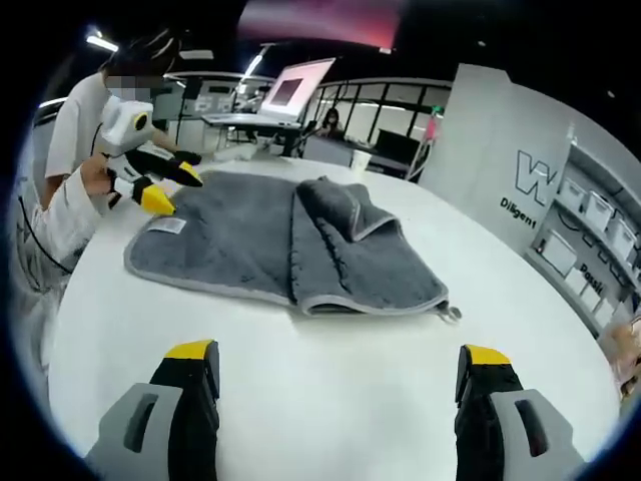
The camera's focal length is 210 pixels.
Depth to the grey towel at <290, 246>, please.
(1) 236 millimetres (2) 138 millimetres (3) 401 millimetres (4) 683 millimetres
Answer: 1
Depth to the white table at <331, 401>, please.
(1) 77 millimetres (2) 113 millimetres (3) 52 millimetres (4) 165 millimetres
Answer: 2
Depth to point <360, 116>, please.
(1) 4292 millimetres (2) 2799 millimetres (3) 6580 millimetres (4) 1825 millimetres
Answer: 1
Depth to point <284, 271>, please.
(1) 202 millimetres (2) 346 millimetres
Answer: 1
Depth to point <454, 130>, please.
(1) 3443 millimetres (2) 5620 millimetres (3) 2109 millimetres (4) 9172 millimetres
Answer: 3
